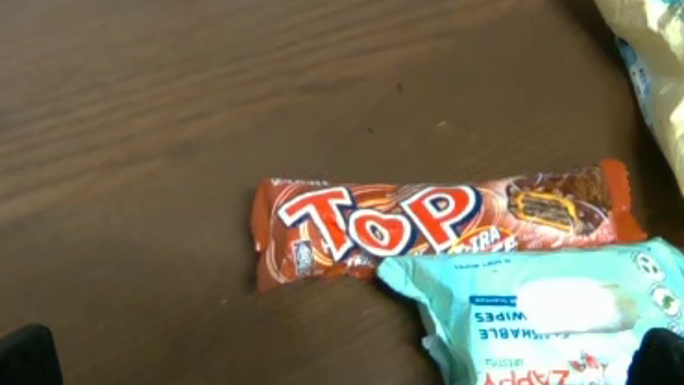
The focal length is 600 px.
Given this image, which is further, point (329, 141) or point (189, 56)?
point (189, 56)

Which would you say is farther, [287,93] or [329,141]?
[287,93]

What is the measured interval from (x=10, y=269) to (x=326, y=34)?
0.21 m

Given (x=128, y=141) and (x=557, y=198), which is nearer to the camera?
(x=557, y=198)

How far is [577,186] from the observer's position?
0.903ft

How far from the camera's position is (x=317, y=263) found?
10.16 inches

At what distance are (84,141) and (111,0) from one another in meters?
0.12

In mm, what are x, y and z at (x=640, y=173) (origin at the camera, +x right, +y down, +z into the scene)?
(149, -10, 300)

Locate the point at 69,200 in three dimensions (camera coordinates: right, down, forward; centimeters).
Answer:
(-12.8, 0.4, 28.1)

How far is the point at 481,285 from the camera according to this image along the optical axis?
218 mm

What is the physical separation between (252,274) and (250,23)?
0.18 meters

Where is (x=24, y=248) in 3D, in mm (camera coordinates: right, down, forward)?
(-140, 25, 265)

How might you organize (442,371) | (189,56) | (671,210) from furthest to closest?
1. (189,56)
2. (671,210)
3. (442,371)

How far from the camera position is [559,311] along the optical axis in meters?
0.22

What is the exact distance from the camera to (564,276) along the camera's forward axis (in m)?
0.22

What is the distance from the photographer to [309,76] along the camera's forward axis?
13.32 inches

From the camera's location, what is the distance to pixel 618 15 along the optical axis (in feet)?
1.09

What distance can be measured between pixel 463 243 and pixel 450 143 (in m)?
0.07

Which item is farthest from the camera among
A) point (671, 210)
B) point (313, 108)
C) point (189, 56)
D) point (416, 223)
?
point (189, 56)

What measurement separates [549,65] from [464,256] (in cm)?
17.5

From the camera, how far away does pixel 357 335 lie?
246 mm

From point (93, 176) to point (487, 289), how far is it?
0.632ft

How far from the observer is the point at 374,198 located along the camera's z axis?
266mm
